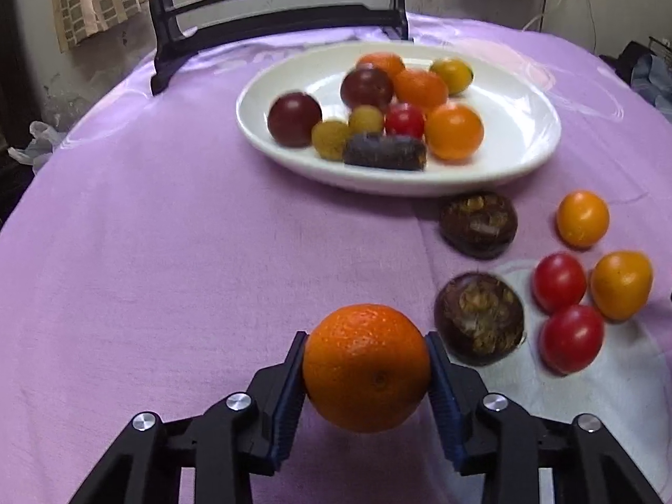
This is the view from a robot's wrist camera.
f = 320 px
The tangerine at pixel 365,357 — how wide is it in reality, in cm? Tell me briefly. -> Looks like 4.0cm.
Work out whether the white plate at pixel 521,120 or the red cherry tomato at pixel 573,334 is the more distant one. Tell me briefly. -> The white plate, it's more distant.
What's the length of the vector from the white plate at pixel 521,120 to the tangerine at pixel 365,357, in cm? Tell me briefly. -> Roughly 24.7cm in a straight line.
